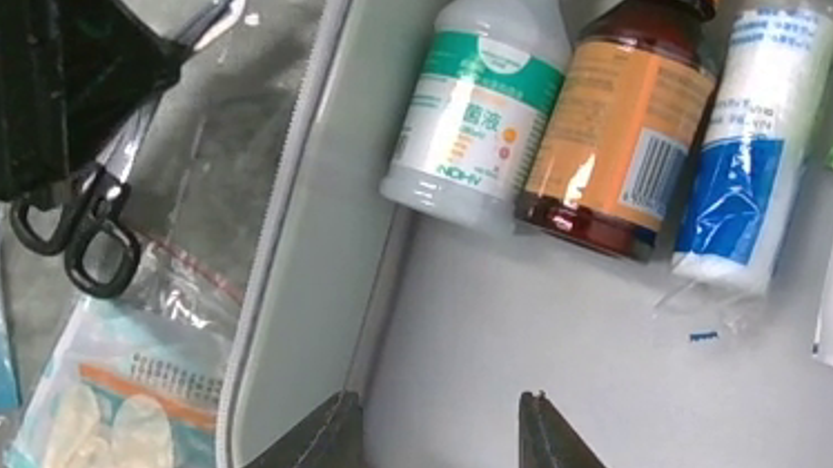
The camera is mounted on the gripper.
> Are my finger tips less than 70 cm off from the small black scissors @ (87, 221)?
Yes
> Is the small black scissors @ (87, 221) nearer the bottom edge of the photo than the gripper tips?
No
